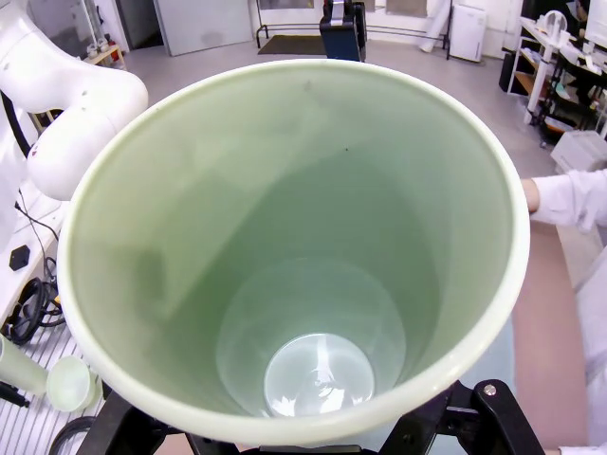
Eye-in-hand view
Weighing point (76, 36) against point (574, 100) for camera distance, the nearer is point (574, 100).
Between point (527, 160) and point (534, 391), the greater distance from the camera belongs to point (527, 160).
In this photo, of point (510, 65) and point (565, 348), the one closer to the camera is point (565, 348).
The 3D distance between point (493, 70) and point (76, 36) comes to 3.9 metres.
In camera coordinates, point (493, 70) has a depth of 2.8 metres.
